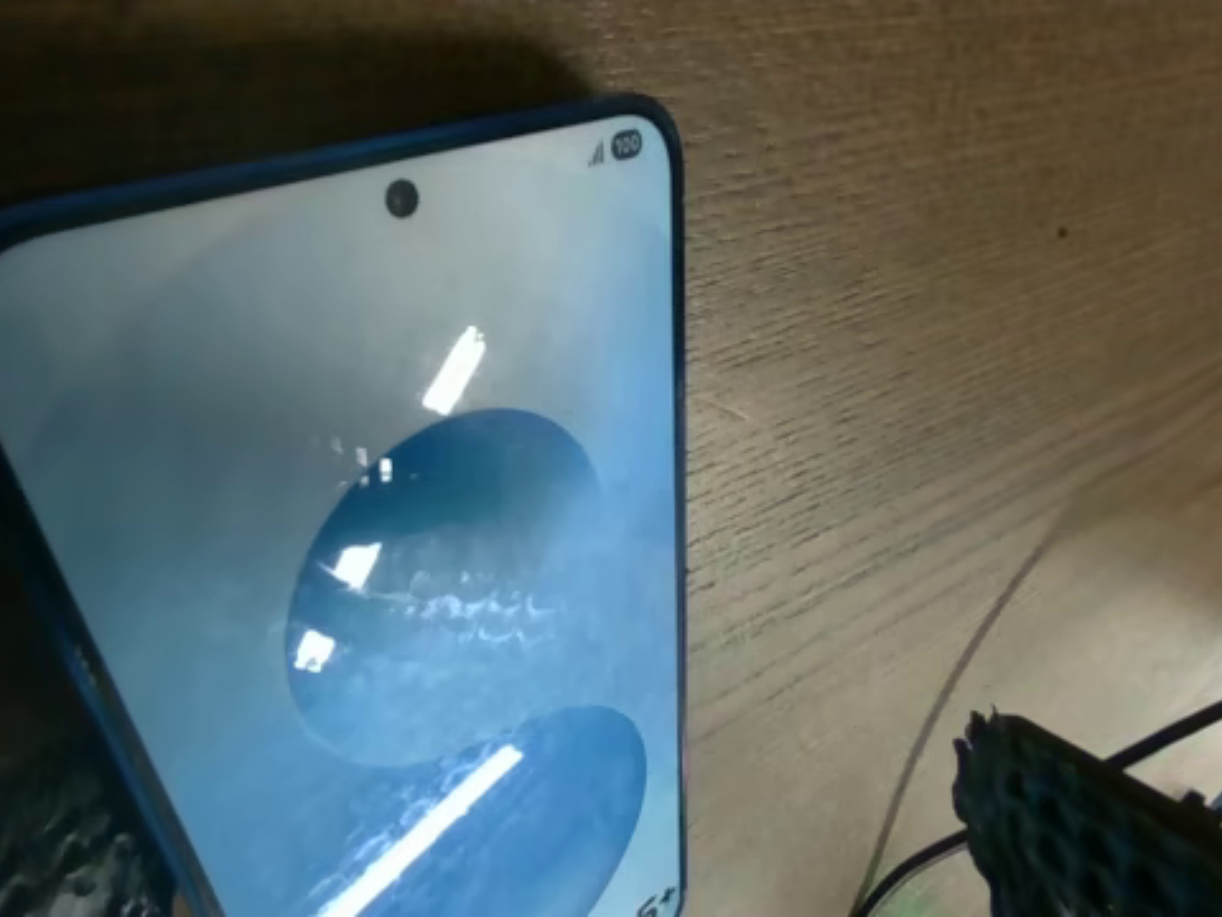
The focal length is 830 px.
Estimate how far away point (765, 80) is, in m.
0.11
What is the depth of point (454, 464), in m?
0.09
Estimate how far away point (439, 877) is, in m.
0.11
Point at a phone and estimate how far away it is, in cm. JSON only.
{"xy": [306, 365], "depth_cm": 7.5}
